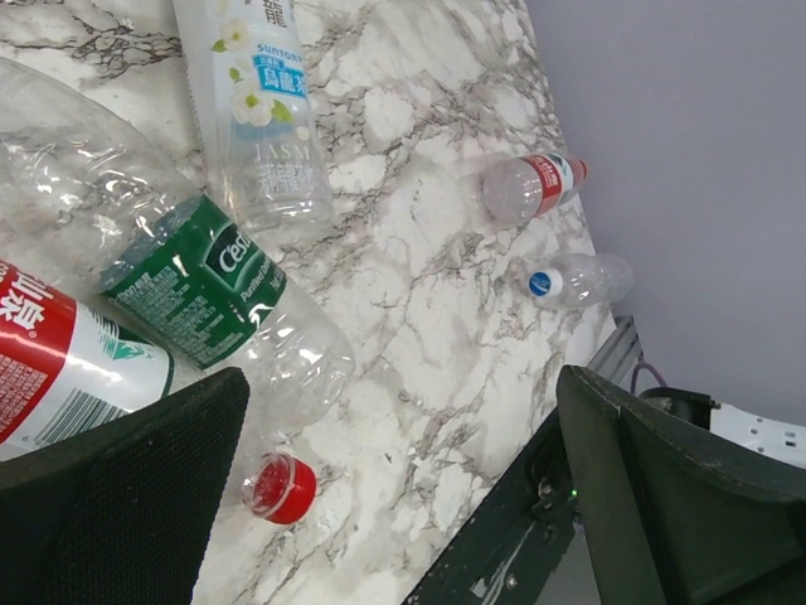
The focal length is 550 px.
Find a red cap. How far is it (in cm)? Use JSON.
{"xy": [282, 488], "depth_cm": 26.3}
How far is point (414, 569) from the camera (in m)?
0.391
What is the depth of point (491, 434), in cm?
49.9
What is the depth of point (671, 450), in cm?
8.8
